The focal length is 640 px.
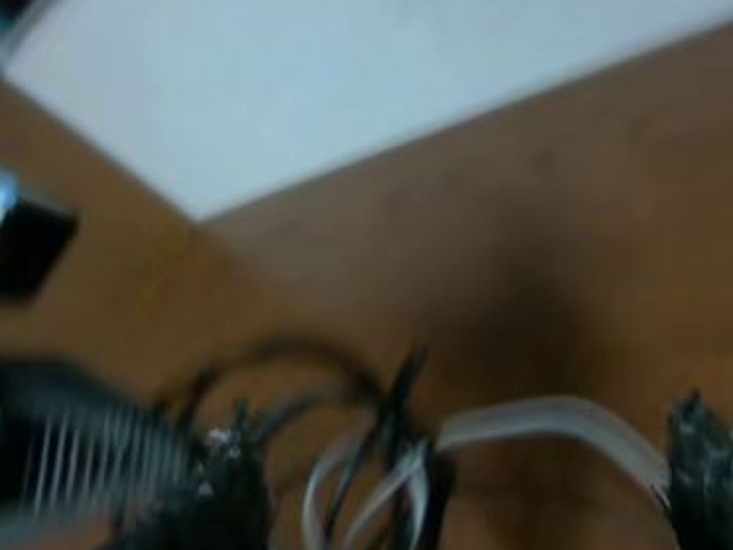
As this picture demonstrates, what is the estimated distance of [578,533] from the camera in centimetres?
33.5

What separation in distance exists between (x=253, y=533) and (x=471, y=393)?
36.0cm

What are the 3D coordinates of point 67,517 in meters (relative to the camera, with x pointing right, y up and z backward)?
(-0.094, -0.077, -0.219)

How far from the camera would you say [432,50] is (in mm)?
628

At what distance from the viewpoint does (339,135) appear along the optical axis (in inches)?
31.30

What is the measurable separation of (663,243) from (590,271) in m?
0.05

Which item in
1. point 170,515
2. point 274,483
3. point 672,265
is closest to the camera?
point 170,515

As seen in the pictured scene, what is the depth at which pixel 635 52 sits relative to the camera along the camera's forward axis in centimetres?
53.3

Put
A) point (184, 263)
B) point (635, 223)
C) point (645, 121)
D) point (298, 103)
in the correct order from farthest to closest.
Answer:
point (184, 263) > point (298, 103) > point (645, 121) > point (635, 223)

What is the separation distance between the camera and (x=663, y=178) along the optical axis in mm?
430

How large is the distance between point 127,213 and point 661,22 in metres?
0.82

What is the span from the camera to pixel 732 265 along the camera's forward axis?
0.35 m

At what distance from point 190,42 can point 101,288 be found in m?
0.41

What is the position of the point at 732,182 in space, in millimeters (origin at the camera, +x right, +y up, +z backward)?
(237, 60, -387)

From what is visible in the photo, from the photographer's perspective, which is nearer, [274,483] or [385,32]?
[274,483]

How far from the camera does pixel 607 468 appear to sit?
34.3 centimetres

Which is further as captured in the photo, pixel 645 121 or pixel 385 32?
pixel 385 32

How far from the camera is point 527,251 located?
0.49 meters

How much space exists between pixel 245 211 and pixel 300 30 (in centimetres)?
33.4

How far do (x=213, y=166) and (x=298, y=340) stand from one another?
0.42m

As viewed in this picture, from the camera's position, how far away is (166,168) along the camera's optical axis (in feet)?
3.33

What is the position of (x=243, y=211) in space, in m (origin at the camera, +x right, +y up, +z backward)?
(-0.175, 0.093, -0.954)

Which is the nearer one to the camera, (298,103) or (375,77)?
(375,77)
